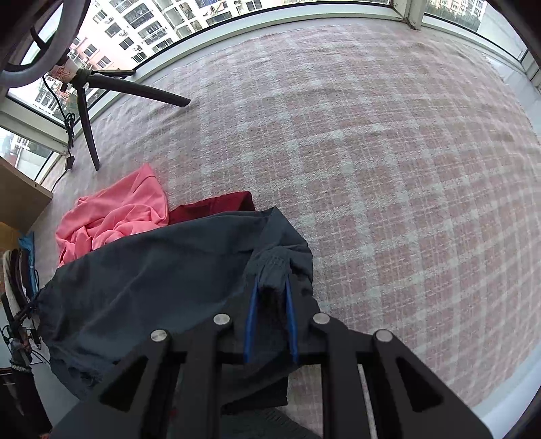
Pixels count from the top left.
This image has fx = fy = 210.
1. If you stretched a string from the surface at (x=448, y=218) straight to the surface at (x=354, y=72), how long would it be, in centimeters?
roughly 20.7 centimeters
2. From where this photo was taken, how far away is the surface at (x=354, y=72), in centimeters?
roughly 19.7 centimeters
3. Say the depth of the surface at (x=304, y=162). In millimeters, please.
roughly 193 millimeters
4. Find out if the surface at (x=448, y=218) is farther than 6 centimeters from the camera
yes
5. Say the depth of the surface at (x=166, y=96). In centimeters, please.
roughly 21.4 centimeters
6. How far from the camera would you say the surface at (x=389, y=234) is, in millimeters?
roughly 170 millimeters
